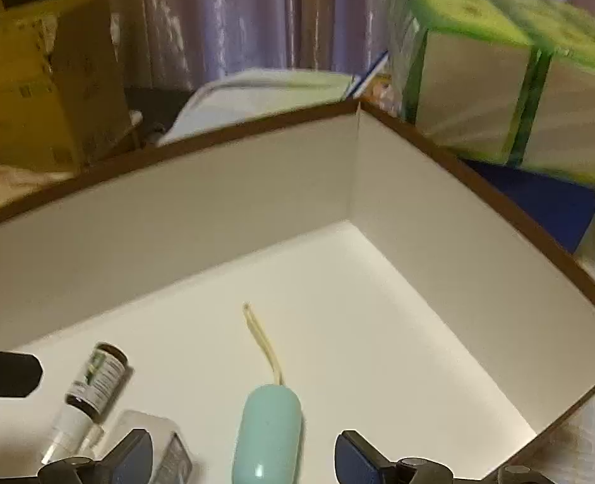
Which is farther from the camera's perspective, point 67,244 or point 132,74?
point 132,74

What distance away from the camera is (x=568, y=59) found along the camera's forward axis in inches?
10.24

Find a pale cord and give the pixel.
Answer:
(264, 338)

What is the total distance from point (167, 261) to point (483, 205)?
21.3 centimetres

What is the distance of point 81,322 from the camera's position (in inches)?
12.31

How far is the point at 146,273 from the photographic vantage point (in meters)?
0.321

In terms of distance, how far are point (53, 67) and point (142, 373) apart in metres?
0.835

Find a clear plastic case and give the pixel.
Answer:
[160,471]

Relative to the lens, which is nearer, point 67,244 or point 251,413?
point 251,413

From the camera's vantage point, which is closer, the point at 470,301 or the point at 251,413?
the point at 251,413

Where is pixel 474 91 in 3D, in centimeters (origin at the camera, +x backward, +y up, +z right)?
(-29.1, 10.4, 11.9)

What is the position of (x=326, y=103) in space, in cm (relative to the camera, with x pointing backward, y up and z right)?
(-31.8, 9.6, 2.1)

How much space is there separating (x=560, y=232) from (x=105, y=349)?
35.8cm

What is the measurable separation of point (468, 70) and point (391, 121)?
6.5 centimetres

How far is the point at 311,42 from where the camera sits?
133.4cm

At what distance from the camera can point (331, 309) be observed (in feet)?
1.091

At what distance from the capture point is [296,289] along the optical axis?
0.345 meters

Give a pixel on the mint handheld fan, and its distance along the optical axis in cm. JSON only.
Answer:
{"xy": [264, 458], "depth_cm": 22.3}

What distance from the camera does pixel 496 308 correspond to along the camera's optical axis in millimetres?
272

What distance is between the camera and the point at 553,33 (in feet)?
0.980
